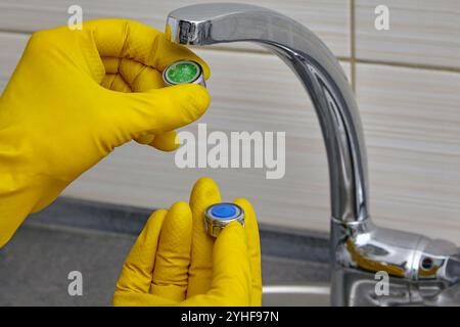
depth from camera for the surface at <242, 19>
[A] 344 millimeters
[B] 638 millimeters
B
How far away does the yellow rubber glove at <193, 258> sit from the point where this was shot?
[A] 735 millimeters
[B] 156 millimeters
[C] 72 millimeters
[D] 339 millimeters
A
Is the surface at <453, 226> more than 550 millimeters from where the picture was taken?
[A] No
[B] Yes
B
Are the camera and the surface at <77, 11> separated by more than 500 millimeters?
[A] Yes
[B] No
A
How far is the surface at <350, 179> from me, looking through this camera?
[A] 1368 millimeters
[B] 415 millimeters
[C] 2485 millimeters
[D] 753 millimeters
D
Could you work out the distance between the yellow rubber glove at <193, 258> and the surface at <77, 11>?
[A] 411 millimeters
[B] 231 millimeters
B
